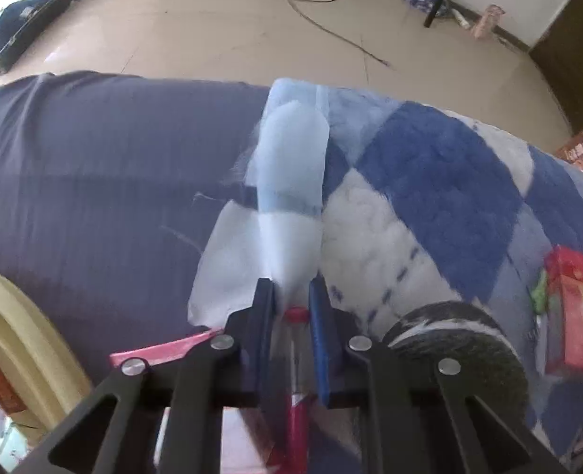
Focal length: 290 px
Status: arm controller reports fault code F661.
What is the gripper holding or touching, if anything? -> A pale, whitish-blue item
How much is the distance from the spot at [215, 33] to the spot at [380, 111] (meters)? Round it. -> 0.99
Can you estimate how far the spot at [287, 168] is from the spot at [532, 141] (meters)? Round it. -> 1.46
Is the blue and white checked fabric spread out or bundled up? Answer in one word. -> Spread
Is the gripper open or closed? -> The gripper is partly open, with a narrow gap between its fingers.
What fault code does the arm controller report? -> The arm controller reports fault code F661.
Which is closer to the camera if you compare the spot at [380, 111] and the spot at [287, 168]? -> spot at [287, 168]
Distance of the spot at [190, 339] from the lens (meters)? Round it. -> 0.11
